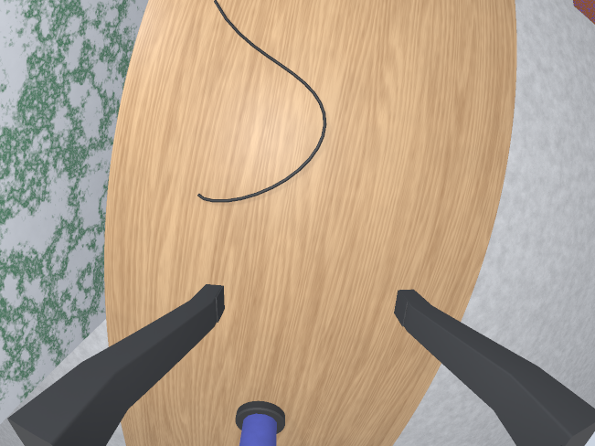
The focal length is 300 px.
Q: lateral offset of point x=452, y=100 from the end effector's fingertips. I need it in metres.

0.219 metres right

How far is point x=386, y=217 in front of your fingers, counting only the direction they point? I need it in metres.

roughly 0.258 metres

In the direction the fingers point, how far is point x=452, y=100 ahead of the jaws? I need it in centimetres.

roughly 25.8 centimetres

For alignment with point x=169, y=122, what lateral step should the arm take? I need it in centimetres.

17.9 centimetres left

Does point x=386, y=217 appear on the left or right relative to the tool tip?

right

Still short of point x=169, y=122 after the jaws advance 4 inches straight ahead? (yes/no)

yes

